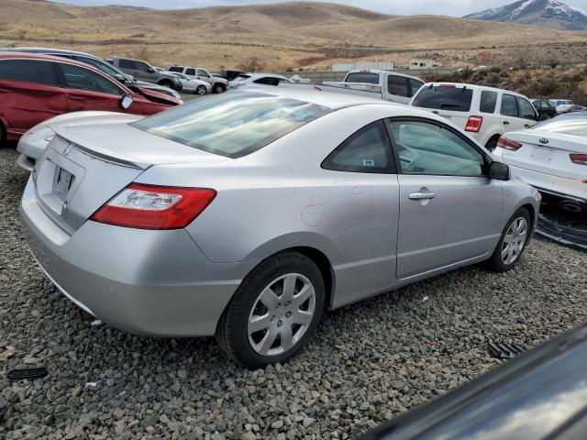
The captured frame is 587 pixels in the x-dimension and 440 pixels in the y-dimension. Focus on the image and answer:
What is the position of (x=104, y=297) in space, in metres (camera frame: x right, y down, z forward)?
(-0.88, 0.36, 2.32)

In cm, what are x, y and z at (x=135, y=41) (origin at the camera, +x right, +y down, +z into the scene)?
(-2526, -2848, 7944)

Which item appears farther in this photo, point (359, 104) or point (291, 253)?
point (359, 104)

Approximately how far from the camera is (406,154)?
3.43 meters

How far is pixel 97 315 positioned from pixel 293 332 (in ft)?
3.50

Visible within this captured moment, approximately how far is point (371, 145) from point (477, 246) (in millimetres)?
1511

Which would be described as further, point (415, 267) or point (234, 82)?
point (234, 82)

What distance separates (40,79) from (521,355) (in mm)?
7651

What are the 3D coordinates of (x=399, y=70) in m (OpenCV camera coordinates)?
(9.77, -13.83, 45.88)

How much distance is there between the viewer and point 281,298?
2674 millimetres

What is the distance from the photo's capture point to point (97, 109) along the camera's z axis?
763cm

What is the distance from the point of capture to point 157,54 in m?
70.9

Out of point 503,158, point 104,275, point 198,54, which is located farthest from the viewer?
point 198,54

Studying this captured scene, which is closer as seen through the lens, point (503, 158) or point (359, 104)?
point (359, 104)

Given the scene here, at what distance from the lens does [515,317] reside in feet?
12.4

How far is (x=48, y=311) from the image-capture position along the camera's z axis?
124 inches

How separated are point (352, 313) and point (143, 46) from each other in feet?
257

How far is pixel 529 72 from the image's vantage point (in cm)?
3912

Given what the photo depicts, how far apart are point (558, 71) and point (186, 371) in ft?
144

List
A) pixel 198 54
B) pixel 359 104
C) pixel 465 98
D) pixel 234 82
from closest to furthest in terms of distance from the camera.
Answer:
pixel 359 104
pixel 465 98
pixel 234 82
pixel 198 54

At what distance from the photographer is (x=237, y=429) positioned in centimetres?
233

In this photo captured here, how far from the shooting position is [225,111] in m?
3.33

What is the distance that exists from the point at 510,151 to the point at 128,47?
74162 mm
